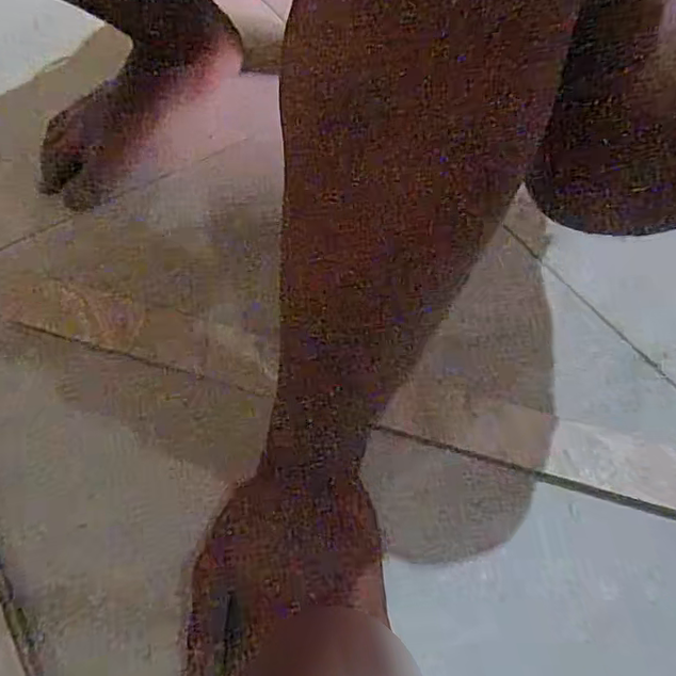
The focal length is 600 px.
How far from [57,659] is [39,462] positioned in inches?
4.54

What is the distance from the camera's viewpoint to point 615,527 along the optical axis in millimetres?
403

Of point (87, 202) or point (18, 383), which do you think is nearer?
point (18, 383)

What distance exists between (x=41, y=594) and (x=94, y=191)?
1.012 ft

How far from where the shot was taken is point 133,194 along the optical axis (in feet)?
1.66

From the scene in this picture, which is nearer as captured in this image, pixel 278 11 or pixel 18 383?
pixel 18 383

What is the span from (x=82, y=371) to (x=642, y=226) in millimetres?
369

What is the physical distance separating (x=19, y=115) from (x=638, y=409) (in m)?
0.64

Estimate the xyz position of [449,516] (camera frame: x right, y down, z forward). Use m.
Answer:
(0.071, 0.109, 0.409)

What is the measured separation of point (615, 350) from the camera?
46.6 cm

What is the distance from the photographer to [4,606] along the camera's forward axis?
0.36 metres

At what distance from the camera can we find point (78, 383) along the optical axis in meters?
0.43

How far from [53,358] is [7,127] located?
0.32 meters

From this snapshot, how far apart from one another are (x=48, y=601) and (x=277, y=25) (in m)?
0.65

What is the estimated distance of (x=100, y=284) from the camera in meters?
0.47

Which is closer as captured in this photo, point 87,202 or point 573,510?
point 573,510

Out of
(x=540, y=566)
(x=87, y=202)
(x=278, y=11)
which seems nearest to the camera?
(x=540, y=566)

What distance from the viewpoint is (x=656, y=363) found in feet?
1.51

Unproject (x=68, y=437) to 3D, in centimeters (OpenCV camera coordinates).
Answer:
(-18.3, 6.3, 41.7)

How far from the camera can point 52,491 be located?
39.9cm

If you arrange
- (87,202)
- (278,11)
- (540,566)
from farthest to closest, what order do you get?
(278,11), (87,202), (540,566)

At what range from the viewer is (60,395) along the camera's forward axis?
0.43 metres

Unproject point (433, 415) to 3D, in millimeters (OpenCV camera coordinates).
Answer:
(65, 48, 430)
